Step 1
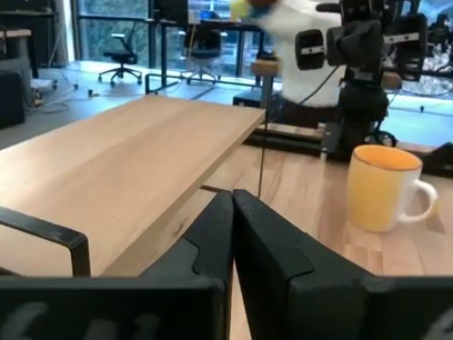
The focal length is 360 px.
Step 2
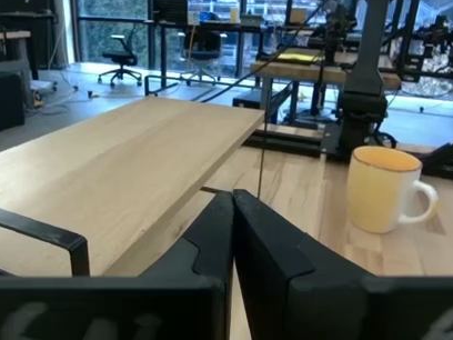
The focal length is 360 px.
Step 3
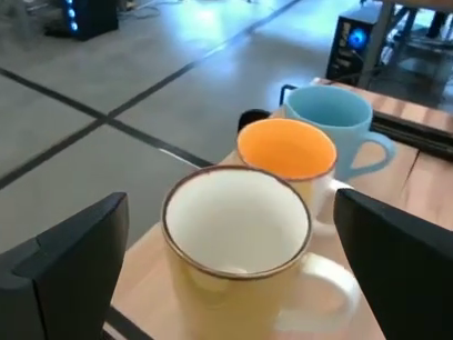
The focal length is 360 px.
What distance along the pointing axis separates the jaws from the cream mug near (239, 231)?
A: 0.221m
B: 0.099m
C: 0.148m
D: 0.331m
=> B: 0.099m
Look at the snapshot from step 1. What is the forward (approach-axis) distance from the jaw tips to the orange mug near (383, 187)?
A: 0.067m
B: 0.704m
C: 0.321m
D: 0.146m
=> C: 0.321m
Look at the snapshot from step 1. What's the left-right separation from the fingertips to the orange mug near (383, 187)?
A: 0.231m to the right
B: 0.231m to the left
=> A: 0.231m to the right
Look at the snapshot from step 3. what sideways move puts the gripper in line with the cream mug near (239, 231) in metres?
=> 0.016m to the right.
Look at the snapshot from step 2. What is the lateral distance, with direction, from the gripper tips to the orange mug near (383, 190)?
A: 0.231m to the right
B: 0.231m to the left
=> A: 0.231m to the right
